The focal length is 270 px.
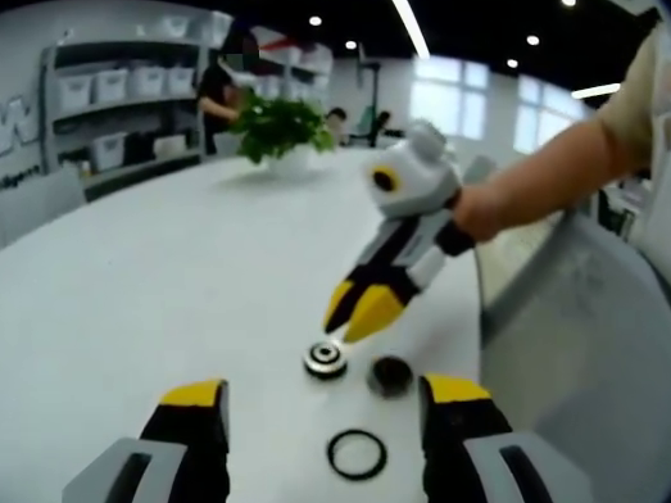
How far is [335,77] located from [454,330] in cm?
550.7

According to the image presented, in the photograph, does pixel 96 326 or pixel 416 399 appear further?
pixel 96 326

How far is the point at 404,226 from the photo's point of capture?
0.252 m

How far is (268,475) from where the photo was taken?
0.149 metres

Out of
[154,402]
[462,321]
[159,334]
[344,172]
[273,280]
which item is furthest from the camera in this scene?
[344,172]

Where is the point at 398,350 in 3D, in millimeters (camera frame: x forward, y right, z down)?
(277, 69, 107)

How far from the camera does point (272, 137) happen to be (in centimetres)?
78.3

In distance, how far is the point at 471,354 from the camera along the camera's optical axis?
0.886 ft

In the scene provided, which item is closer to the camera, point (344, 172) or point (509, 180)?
point (509, 180)

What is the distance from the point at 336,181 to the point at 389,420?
81.0 cm

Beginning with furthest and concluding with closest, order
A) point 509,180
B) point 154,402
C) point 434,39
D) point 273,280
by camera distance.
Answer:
point 434,39
point 273,280
point 509,180
point 154,402

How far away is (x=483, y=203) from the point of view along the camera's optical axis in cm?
23.4

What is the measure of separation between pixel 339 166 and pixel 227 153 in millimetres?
618

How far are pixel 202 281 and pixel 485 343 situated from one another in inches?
16.21

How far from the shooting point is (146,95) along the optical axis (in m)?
1.479

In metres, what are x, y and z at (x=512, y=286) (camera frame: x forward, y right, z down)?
(0.308, 0.238, 0.046)

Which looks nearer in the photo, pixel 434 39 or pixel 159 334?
pixel 159 334

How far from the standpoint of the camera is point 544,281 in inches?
10.52

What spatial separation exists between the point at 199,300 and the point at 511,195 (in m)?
0.390

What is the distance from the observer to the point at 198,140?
2.536 metres

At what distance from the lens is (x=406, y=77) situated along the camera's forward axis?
4212 mm

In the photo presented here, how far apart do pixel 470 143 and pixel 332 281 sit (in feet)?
16.565

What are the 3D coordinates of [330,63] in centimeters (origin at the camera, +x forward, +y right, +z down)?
(389.7, -3.8, -323.6)
